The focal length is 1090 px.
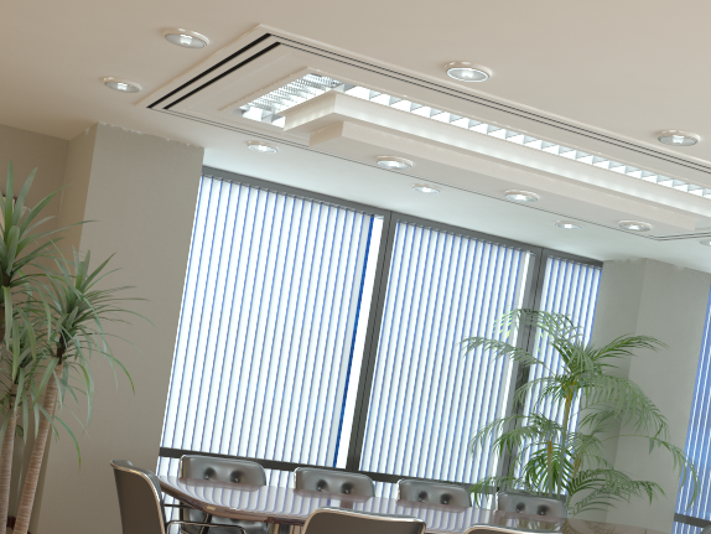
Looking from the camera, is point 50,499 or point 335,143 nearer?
point 335,143

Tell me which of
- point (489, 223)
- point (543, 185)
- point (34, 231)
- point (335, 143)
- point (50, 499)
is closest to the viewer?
point (335, 143)

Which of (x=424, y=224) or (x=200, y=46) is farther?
(x=424, y=224)

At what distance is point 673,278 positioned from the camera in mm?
10107

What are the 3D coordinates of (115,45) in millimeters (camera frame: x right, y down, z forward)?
(-1255, -1147, 5888)

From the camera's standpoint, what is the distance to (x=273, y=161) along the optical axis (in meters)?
8.25

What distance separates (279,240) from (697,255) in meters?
3.57

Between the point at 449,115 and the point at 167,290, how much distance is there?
2651 mm

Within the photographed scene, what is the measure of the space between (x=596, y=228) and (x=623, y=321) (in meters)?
1.47

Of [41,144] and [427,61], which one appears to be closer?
[427,61]

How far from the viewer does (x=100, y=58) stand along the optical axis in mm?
6191

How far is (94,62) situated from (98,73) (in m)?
0.23

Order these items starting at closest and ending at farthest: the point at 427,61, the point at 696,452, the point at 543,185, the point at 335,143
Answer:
the point at 427,61, the point at 335,143, the point at 543,185, the point at 696,452

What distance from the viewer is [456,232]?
32.3 ft

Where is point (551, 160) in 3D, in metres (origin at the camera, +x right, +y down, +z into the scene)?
(1.19, -0.64, 6.81)

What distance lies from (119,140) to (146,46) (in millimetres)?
2135

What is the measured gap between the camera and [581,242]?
9.69 m

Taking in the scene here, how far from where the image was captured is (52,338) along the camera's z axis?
4.09 meters

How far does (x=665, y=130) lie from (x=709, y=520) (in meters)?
5.13

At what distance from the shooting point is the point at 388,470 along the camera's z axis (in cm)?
957

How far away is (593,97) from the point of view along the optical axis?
553 centimetres

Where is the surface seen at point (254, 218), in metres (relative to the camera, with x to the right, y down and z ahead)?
(-0.84, -0.39, 9.16)

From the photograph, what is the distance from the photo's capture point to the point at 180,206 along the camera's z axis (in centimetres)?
804
